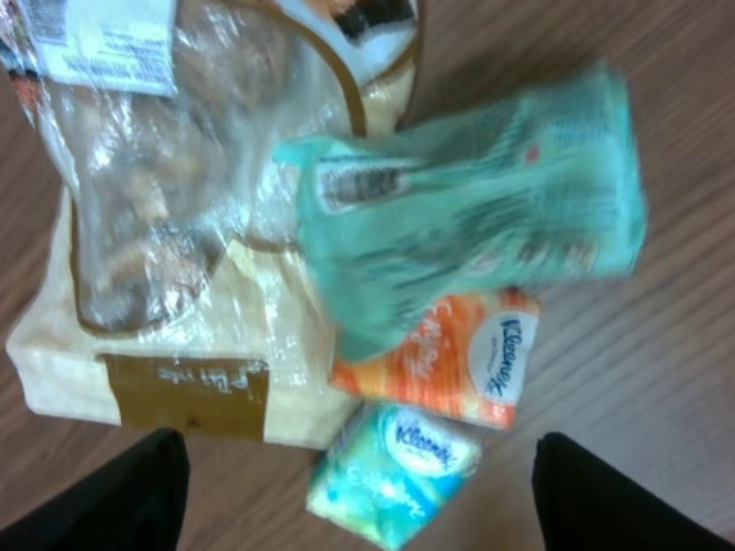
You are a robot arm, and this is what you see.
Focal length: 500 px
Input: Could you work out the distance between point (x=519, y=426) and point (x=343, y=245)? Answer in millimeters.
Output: 137
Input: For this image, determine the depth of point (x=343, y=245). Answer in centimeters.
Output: 16.9
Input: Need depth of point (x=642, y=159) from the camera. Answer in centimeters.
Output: 19.0
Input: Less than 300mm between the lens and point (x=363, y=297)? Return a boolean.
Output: True
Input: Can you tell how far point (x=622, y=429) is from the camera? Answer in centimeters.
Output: 23.9
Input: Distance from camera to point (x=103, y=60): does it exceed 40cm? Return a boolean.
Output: False
